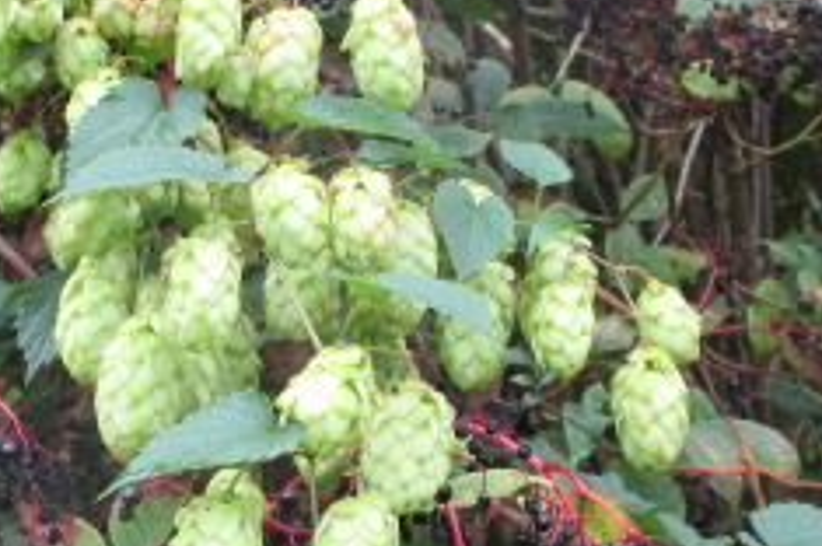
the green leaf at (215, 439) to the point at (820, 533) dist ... 172 mm
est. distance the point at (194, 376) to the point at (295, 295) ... 30 mm
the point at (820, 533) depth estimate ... 446 mm
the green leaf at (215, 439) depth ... 362 mm
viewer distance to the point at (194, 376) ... 413 mm
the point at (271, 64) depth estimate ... 431 mm
